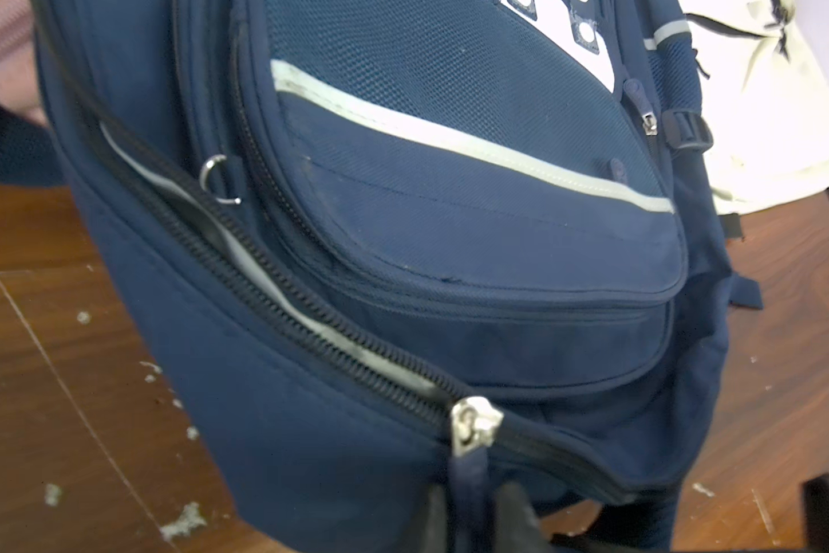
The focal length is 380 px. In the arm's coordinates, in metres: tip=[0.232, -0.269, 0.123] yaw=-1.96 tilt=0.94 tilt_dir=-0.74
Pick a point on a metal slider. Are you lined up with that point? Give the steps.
Metal slider: pixel (473, 423)
Spot straight below the gripper: (463, 468)
Gap right in the image ≈ -0.003 m
Gap up in the image ≈ 0.010 m
Image right, in the arm's axes = (cos(yaw), sin(yaw)) = (cos(-1.96), sin(-1.96)) = (-0.379, -0.925)
Image up, in the arm's axes = (-sin(yaw), cos(yaw)) = (0.925, -0.379)
Move = gap right * image right + gap up * image up = -0.003 * (-0.379, -0.925) + 0.010 * (0.925, -0.379) = (0.010, -0.001) m
Goal = tip + move = (0.232, -0.269) + (0.010, -0.001) = (0.242, -0.270) m
Length of the move = sqrt(0.010^2 + (-0.001)^2) = 0.010 m
Lined up (within 0.02 m)? 0.010 < 0.02, so yes
